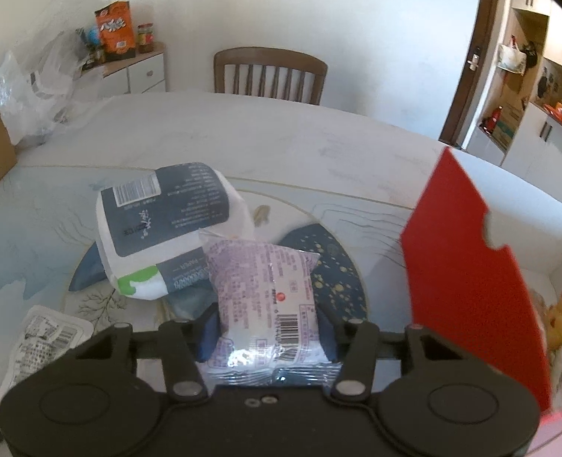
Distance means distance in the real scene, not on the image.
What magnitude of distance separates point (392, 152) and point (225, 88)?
907mm

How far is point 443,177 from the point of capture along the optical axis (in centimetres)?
19.4

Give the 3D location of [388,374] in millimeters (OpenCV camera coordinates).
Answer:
(76, 100, 163)

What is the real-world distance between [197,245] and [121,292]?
0.067m

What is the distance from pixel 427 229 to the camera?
0.691 feet

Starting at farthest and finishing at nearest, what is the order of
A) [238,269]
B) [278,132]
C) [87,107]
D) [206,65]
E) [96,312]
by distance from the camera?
[206,65]
[87,107]
[278,132]
[96,312]
[238,269]

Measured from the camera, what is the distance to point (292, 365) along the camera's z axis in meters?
0.122

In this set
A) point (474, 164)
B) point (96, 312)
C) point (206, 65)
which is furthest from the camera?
point (206, 65)

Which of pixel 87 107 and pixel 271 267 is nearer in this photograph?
pixel 271 267

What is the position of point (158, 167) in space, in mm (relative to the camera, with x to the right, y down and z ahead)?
(-148, -77, 309)

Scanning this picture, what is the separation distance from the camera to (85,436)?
0.102 feet

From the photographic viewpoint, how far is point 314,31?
0.890m

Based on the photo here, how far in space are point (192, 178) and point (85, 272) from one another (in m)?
0.125

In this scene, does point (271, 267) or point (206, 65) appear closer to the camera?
point (271, 267)

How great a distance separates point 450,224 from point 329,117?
36.8 centimetres

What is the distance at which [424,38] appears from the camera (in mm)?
822

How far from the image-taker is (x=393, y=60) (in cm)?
92.5

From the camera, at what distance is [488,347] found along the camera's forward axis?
0.102 meters

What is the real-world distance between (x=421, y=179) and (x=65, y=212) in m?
0.464

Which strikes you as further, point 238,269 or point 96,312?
point 96,312

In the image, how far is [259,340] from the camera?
11.7 centimetres

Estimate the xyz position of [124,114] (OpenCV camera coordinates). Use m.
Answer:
(-0.291, -0.219, 0.428)

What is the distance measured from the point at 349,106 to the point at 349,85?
97mm
